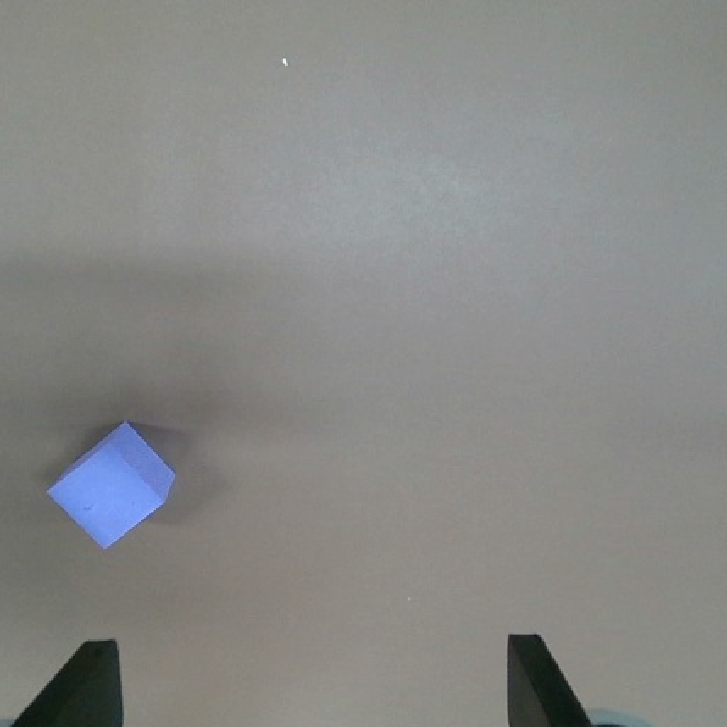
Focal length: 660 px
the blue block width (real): 0.078 meters
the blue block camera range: 0.477 meters
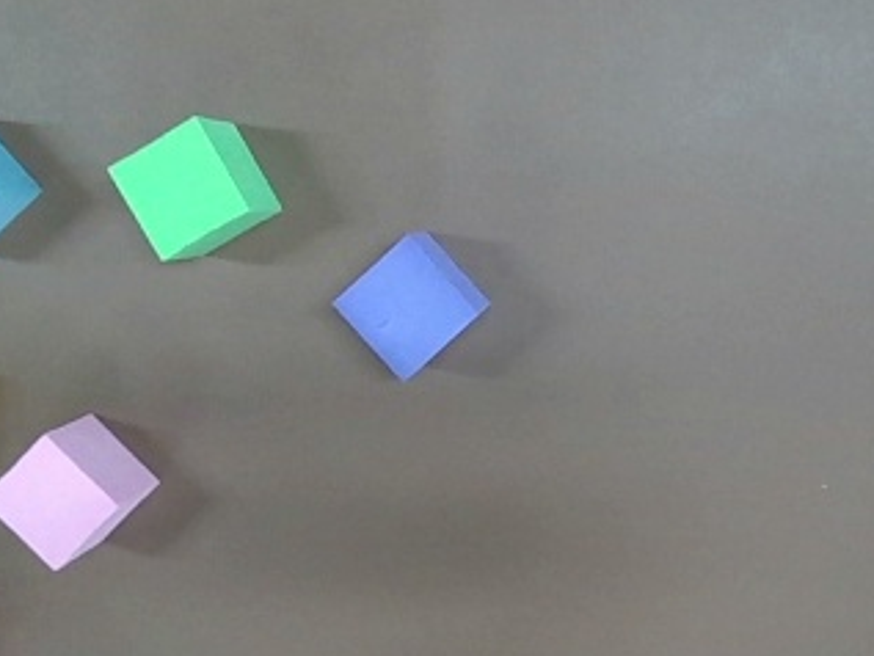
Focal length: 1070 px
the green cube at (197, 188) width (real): 0.074 meters
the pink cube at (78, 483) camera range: 0.631 meters
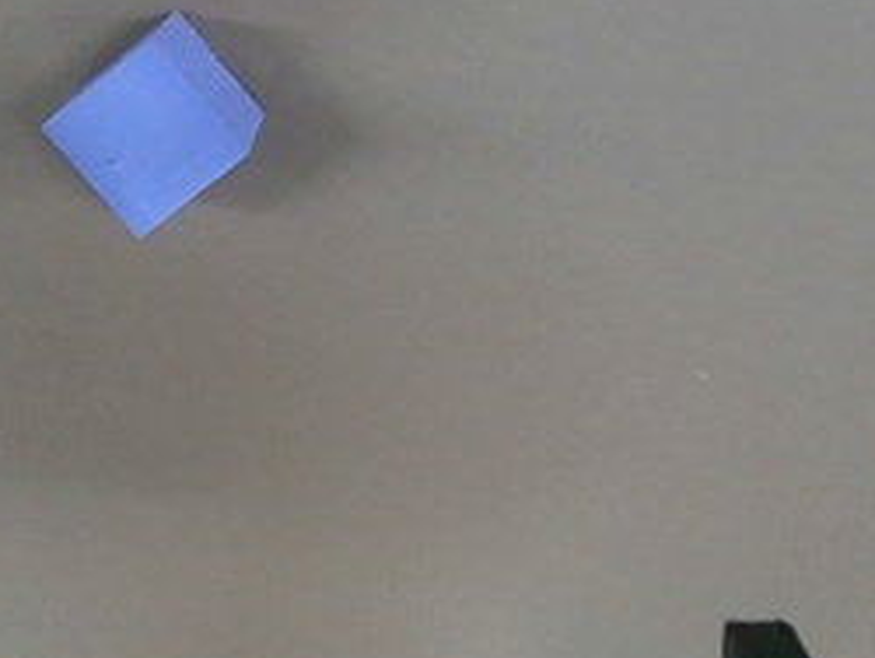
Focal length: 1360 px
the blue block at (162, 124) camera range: 0.538 meters
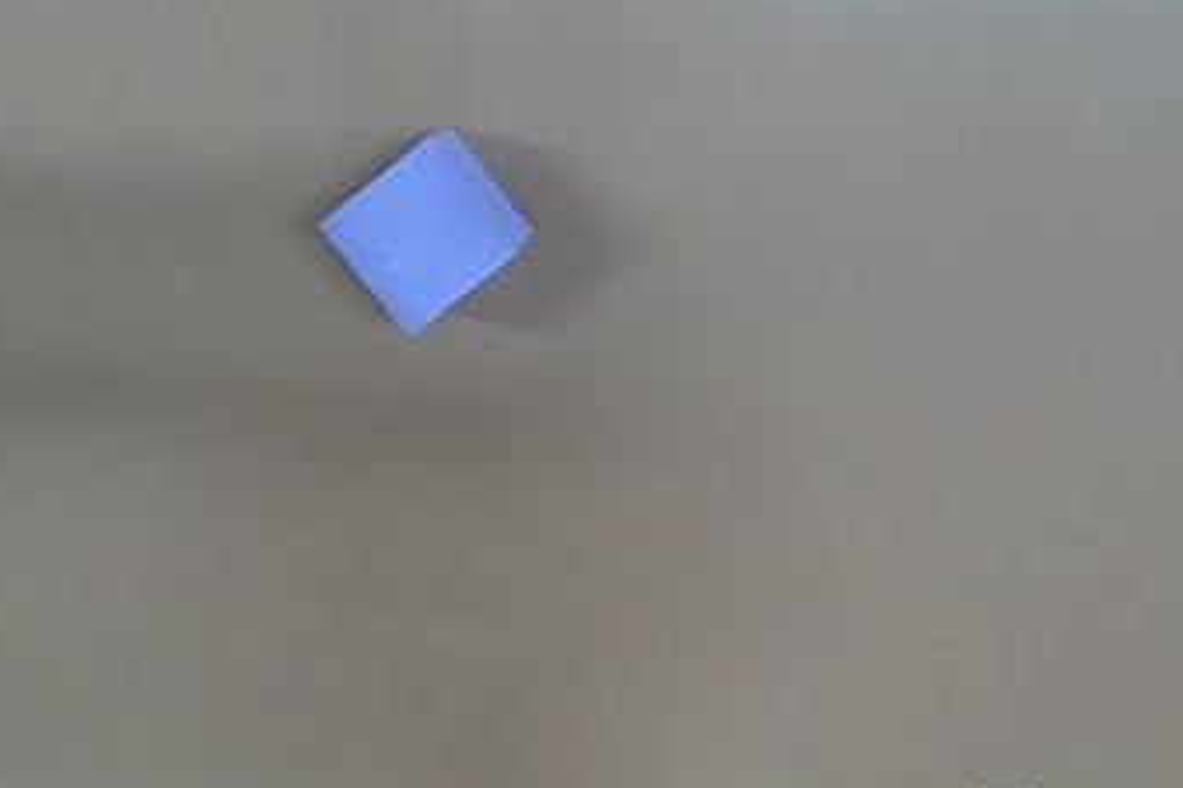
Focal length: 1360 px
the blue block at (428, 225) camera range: 0.559 meters
